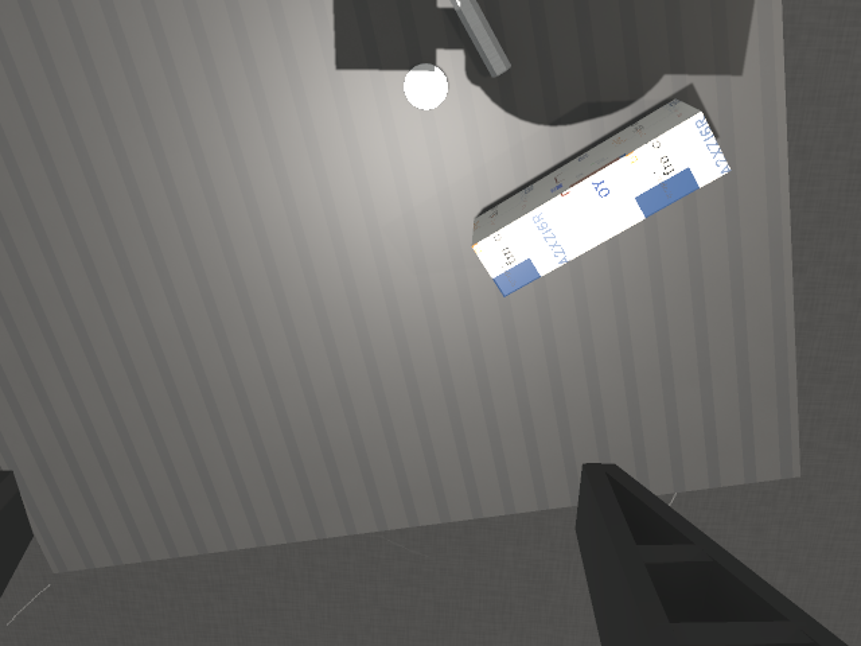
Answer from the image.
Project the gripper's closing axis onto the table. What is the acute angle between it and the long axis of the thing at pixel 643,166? Roughly 32 deg
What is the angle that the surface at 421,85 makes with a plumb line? Roughly 90 deg
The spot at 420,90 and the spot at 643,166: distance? Roughly 10.0 centimetres
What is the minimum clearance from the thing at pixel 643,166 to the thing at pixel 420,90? Roughly 5.0 centimetres
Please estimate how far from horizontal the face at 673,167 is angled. Roughly 0 deg
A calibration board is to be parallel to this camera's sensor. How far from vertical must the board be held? Roughly 67 deg
